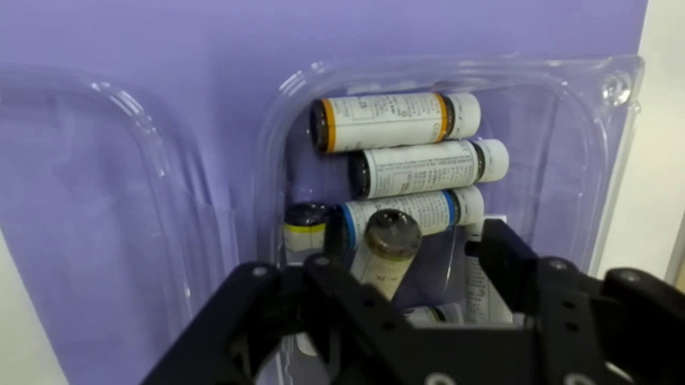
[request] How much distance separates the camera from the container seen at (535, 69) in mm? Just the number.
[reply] 212
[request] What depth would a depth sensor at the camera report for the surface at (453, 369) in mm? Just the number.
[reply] 75
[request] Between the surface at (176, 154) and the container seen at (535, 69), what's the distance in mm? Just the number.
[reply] 189
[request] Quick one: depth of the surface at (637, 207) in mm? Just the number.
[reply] 272
